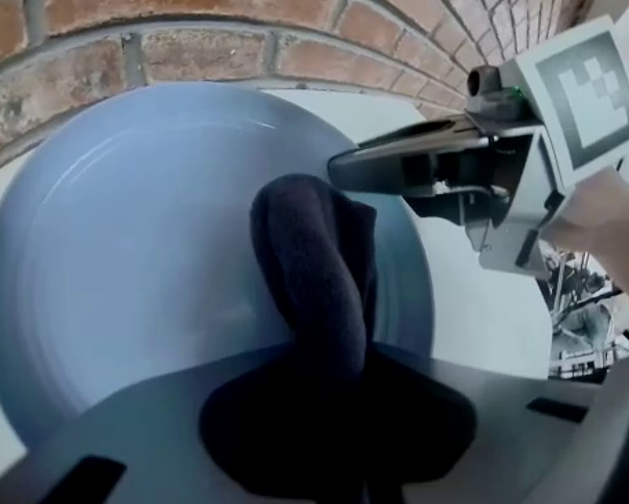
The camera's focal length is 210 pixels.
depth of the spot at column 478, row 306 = 23.7 cm
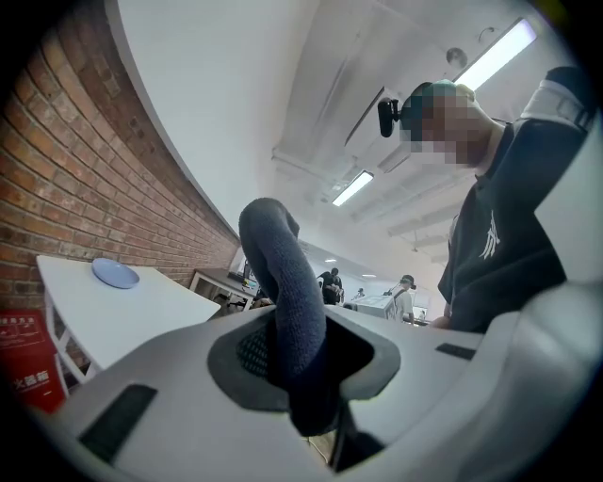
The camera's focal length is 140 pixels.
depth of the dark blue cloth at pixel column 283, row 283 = 7.8 cm
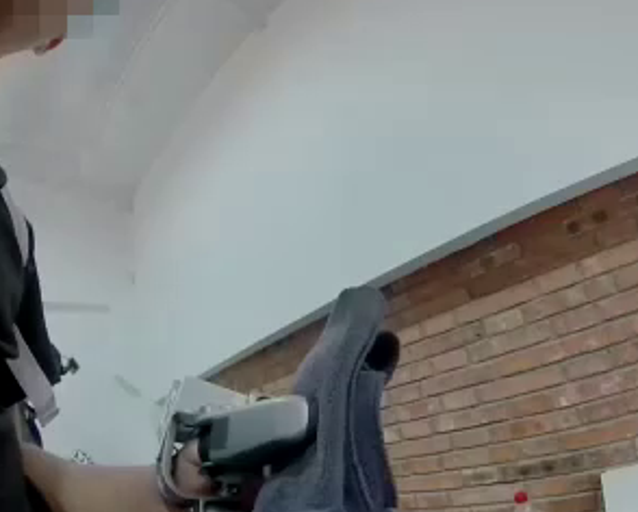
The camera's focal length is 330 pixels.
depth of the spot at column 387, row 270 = 93.4 cm
